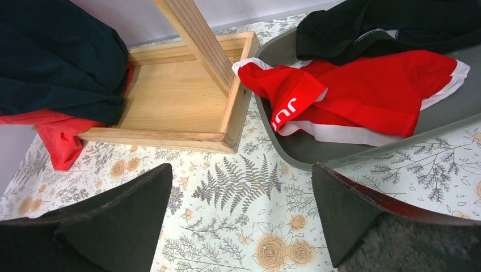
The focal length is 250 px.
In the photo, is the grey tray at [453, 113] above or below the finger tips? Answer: above
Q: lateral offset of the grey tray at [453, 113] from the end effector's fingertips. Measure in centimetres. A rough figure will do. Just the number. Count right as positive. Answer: 29
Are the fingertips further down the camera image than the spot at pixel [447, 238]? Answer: no
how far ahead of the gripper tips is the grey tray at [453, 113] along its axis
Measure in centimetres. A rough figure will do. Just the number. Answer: 16
